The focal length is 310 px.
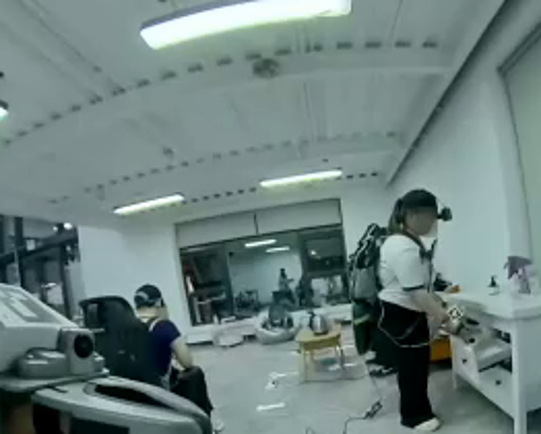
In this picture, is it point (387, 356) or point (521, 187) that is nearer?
point (387, 356)

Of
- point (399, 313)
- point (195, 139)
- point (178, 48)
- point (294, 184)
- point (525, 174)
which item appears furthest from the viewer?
point (294, 184)

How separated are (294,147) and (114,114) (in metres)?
2.397

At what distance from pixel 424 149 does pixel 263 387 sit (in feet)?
11.119

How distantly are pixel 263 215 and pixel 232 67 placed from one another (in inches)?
95.89

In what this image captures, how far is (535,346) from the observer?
107.2 cm

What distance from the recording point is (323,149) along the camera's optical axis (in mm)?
4509

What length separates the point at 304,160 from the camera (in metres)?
4.566

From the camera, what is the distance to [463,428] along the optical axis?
131.9cm

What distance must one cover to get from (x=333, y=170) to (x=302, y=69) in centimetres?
214.0

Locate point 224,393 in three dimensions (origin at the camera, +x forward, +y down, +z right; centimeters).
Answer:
(301.5, 176.7, -57.7)

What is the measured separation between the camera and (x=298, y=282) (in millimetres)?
4547

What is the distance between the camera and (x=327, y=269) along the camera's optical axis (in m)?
4.473

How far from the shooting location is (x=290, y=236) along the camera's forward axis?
4691mm

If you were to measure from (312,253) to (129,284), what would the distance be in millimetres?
2884

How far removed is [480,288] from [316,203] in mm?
2778

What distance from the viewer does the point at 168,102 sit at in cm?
282.5

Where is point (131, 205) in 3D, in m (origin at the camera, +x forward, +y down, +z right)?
(5.040, -0.227, -2.125)

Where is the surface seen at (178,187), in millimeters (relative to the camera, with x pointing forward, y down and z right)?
(4951, -457, -1355)

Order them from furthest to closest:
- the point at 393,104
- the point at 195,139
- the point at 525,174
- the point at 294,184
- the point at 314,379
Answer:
the point at 294,184 → the point at 195,139 → the point at 393,104 → the point at 314,379 → the point at 525,174

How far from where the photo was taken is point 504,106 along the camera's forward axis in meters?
2.009

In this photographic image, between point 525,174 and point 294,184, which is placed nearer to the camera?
point 525,174

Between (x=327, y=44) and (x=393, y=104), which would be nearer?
(x=327, y=44)
